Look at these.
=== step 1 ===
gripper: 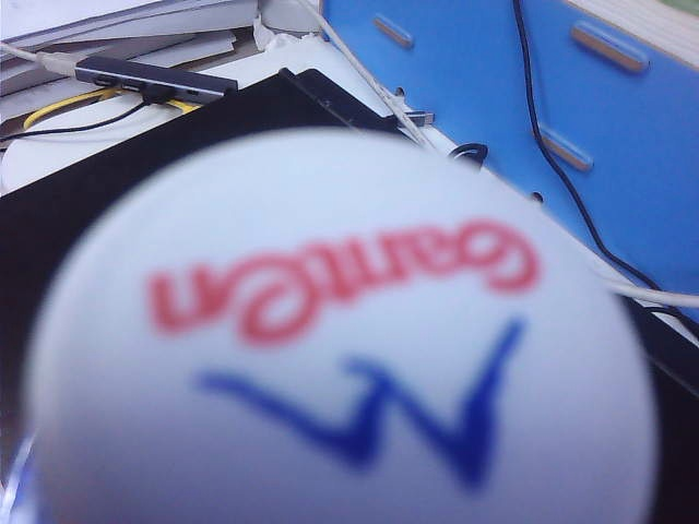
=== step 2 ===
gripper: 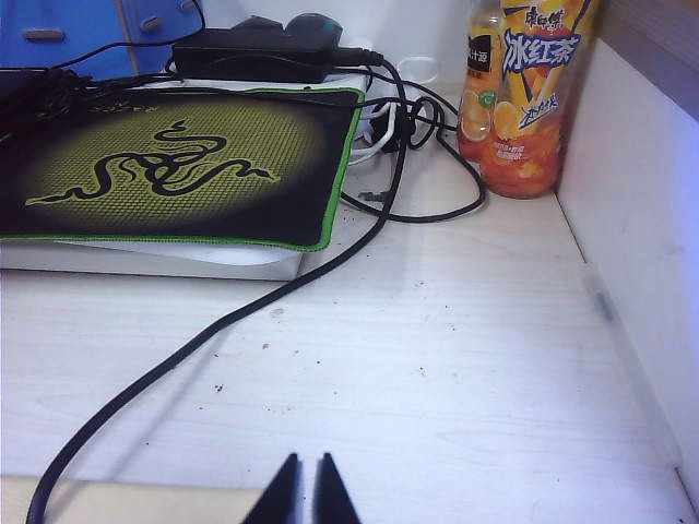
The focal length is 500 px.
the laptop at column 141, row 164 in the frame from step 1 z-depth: 11 inches
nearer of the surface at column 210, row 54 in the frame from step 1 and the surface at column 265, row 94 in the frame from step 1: The surface at column 265, row 94 in the frame from step 1
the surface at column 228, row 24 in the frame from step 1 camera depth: 19 inches
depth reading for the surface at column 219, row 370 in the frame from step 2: 11 inches
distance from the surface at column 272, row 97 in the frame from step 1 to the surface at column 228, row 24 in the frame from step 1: 8 inches
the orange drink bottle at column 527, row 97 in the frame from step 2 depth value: 15 inches
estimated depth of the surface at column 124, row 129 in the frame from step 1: 13 inches
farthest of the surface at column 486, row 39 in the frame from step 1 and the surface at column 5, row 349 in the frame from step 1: The surface at column 486, row 39 in the frame from step 1
